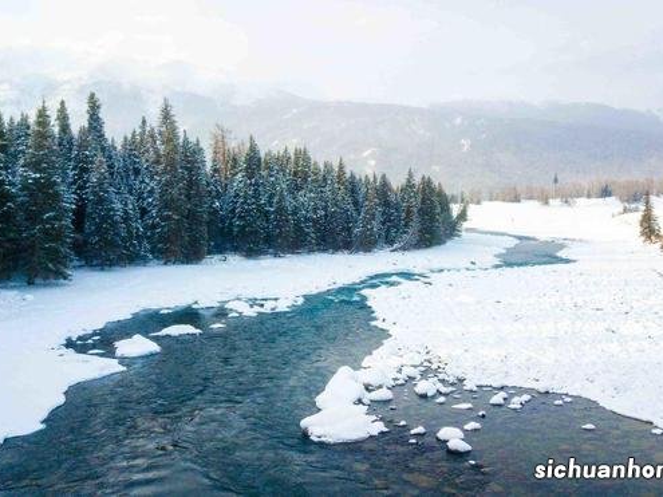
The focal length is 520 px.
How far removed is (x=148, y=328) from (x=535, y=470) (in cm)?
2815

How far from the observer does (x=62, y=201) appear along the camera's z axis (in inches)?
2053

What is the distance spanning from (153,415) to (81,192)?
49.3 m

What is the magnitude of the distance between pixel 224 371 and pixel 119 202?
42.2 meters

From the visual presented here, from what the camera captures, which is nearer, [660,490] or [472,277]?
[660,490]

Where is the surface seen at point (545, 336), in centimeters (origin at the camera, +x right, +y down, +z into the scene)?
(1248, 515, 3016)

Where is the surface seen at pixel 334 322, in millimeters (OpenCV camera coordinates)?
(220, 5551, 39479)

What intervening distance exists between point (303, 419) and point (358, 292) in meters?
33.1

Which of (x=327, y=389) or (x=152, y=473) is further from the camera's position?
(x=327, y=389)

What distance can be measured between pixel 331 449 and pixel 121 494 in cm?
680

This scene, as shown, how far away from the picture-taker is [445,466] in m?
16.7

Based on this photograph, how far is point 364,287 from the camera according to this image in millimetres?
56791

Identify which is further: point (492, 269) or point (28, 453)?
point (492, 269)

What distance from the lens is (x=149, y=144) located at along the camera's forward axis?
80677 mm

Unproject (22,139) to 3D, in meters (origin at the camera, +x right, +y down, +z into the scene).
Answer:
(-35.14, -12.33, 60.70)

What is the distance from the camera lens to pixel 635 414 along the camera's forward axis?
20.1 meters

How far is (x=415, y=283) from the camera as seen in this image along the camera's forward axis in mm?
57030

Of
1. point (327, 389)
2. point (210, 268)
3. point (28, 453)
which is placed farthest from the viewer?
point (210, 268)

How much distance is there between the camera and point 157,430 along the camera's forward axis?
20.1m

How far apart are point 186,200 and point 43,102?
890 inches

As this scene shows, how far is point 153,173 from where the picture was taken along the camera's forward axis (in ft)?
243

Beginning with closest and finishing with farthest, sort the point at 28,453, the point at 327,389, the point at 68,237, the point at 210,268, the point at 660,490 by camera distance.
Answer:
the point at 660,490 < the point at 28,453 < the point at 327,389 < the point at 68,237 < the point at 210,268

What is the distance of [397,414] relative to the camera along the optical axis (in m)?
21.0
